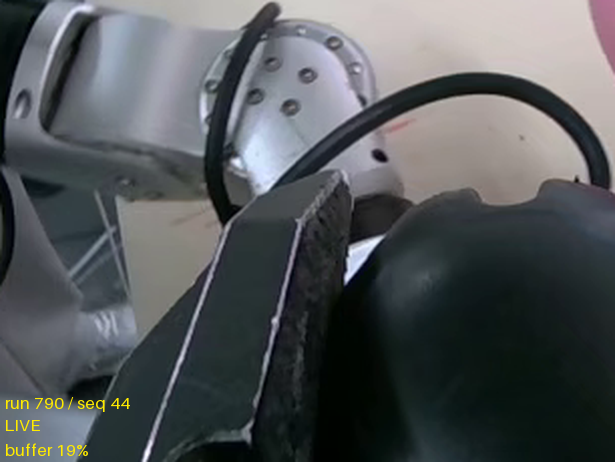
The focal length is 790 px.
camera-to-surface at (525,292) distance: 7.0 centimeters.
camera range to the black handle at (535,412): 6.5 centimeters.
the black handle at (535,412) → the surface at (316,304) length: 2.4 centimeters.
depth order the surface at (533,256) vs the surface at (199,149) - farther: The surface at (199,149).
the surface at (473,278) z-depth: 7.2 centimeters.
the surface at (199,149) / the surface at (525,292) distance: 19.6 centimeters.
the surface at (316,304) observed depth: 8.0 centimeters.
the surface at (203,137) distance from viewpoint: 25.6 centimeters.
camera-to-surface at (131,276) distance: 34.7 centimeters.
